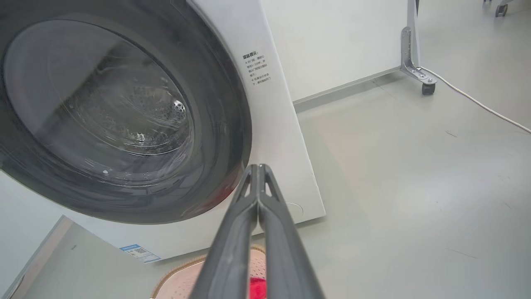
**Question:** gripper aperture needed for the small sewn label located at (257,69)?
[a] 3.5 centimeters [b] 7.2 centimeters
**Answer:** a

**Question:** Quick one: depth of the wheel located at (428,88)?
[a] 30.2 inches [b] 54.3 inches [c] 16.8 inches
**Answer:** a

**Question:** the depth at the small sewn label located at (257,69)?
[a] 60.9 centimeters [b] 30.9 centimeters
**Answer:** b

